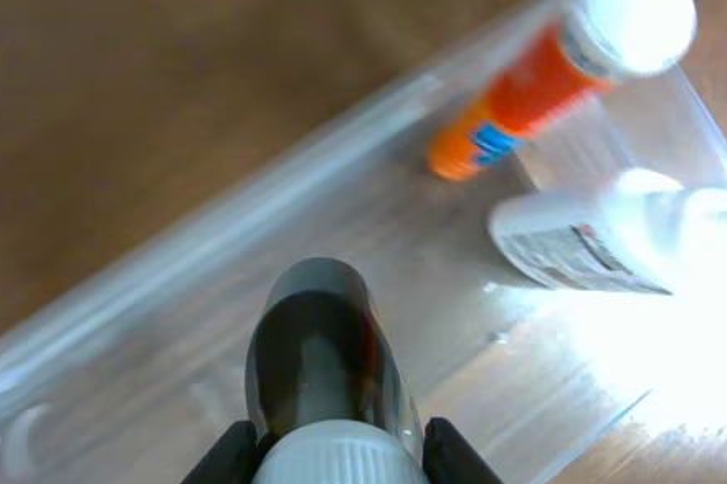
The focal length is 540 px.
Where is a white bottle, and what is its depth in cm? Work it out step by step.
Pixel: (640, 235)
Edge pixels: (676, 182), (676, 293)
Size in the image = 293 − 182 = 111 px
Physical size ≈ 4.0 cm
Distance = focal length × physical size ÷ size in the image = 540 × 4.0 ÷ 111 = 19.5 cm
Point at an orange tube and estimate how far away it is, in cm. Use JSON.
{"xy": [541, 85], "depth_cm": 17.8}
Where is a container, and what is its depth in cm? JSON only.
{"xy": [618, 37], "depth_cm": 14.5}
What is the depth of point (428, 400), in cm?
27.7
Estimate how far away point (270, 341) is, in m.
0.113
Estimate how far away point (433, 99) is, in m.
0.286
